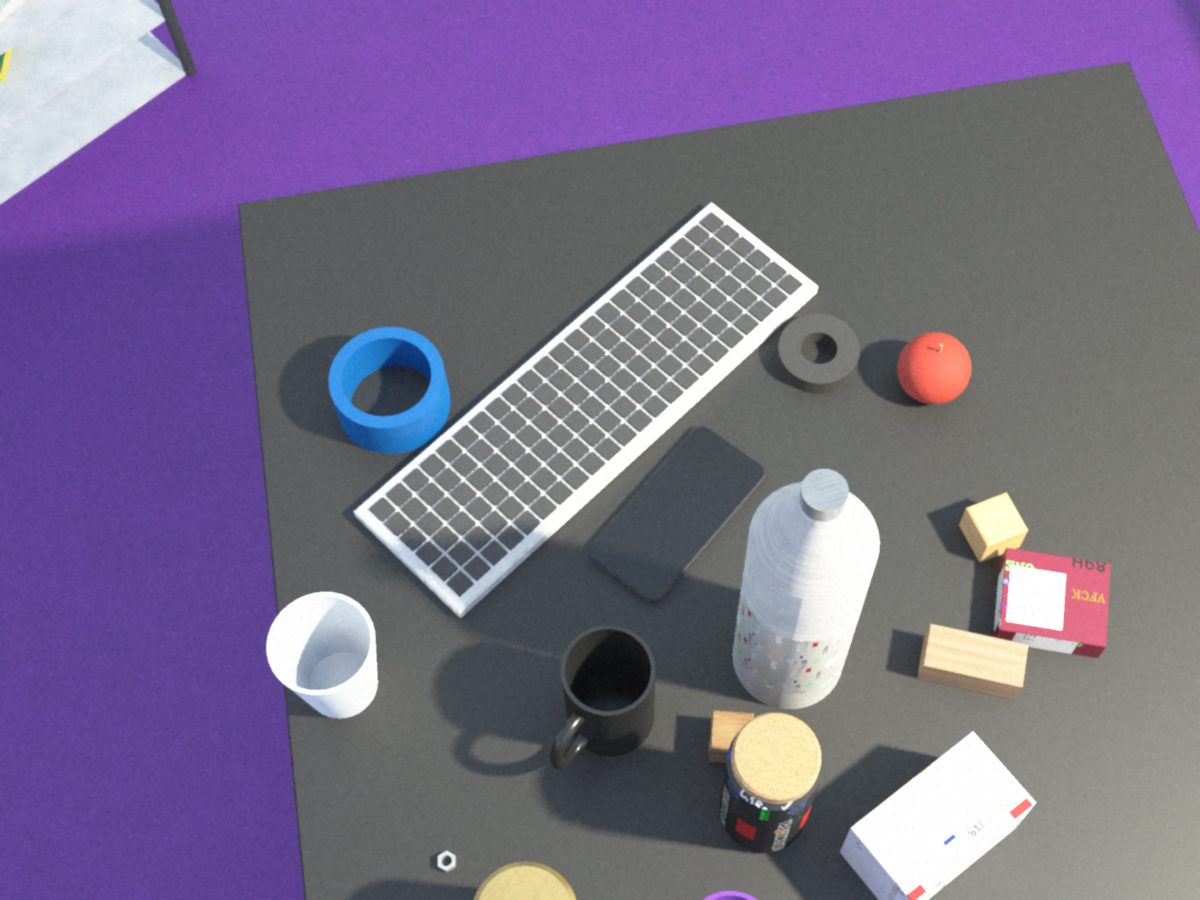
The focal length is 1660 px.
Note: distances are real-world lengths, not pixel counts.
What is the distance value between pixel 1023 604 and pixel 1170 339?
1.003ft

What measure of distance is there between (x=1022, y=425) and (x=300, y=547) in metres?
0.620

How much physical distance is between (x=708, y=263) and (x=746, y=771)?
52.0 cm

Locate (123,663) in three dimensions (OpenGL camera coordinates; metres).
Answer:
(-0.651, -0.292, -2.262)

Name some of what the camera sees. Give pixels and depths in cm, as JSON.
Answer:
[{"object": "mug", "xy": [605, 684], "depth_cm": 131.5}]

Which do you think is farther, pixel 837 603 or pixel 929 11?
pixel 929 11

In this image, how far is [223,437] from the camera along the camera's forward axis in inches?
95.10

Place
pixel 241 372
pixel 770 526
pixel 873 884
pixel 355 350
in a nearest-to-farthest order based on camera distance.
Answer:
pixel 770 526
pixel 873 884
pixel 355 350
pixel 241 372

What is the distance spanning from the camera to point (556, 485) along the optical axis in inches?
54.36

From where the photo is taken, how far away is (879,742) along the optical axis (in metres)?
1.292

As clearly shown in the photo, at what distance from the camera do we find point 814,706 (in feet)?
4.288

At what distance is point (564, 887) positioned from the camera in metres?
1.139

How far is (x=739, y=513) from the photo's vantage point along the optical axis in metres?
1.384

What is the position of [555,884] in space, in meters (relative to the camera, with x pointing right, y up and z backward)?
(-0.031, -0.299, -1.140)

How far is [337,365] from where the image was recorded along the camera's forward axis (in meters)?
1.402

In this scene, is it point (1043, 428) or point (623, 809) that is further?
point (1043, 428)

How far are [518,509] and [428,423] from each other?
0.109m

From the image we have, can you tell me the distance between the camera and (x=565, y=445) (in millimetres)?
1401
